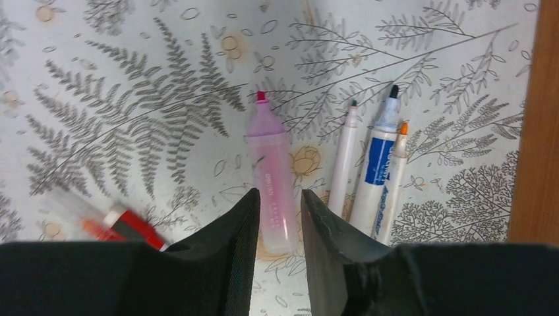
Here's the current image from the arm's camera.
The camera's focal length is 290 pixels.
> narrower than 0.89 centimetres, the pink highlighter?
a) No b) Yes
a)
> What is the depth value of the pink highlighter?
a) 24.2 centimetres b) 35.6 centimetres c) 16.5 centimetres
c)
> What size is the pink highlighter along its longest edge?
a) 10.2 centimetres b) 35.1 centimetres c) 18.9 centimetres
a)
